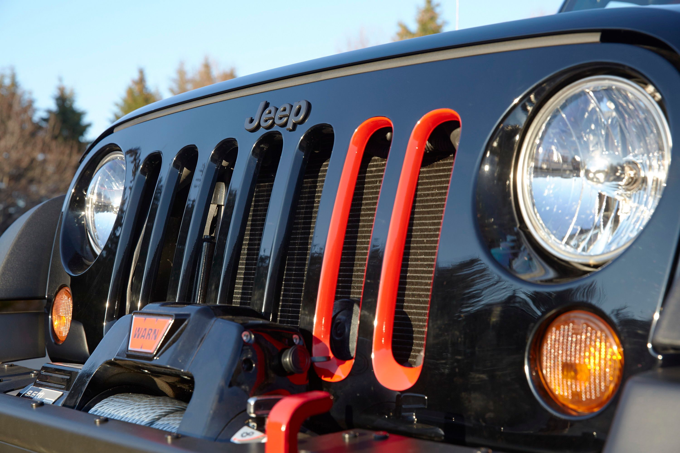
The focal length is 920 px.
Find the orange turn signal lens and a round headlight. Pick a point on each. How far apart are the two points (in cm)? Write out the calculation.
Orange turn signal lens: at (578, 362), depth ≈ 80.4 cm
Round headlight: at (593, 168), depth ≈ 84.0 cm
Gap in the image plane ≈ 17.4 cm
Depth gap = 84.0 − 80.4 = 3.6 cm
Distance = √(gap in the image plane² + depth gap²) = √(17.4² + 3.6²) = 17.8 cm
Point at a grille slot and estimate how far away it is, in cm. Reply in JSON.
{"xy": [422, 248], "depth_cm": 99.4}
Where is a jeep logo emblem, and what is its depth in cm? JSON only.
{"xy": [278, 116], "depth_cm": 110.7}
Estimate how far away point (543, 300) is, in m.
0.82
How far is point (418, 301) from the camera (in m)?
0.98
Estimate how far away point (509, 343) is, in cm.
83.2
